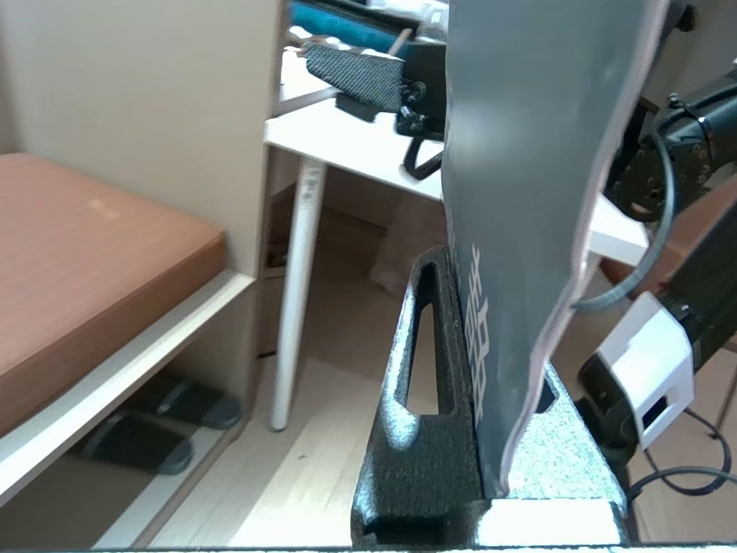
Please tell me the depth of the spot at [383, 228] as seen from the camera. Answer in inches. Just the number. 81.0
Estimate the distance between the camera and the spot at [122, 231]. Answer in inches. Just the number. 31.9
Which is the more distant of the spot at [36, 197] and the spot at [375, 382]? spot at [375, 382]
